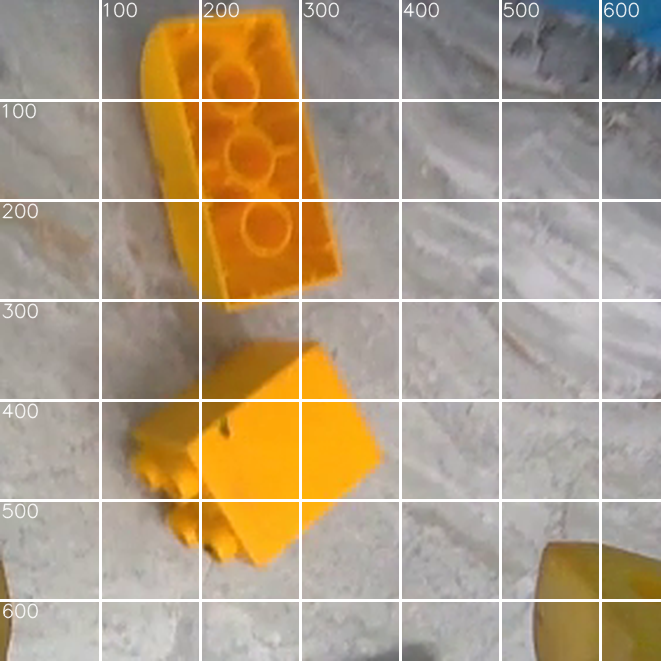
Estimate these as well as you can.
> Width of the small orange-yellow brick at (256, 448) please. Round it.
Close to 5 centimetres.
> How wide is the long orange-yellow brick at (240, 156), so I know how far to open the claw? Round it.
roughly 4 centimetres
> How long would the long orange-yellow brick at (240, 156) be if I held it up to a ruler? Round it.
Roughly 6 centimetres.
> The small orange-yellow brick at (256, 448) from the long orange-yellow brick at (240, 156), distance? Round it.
I'd say 7 centimetres.
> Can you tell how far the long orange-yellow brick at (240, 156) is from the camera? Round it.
That's 21 centimetres.
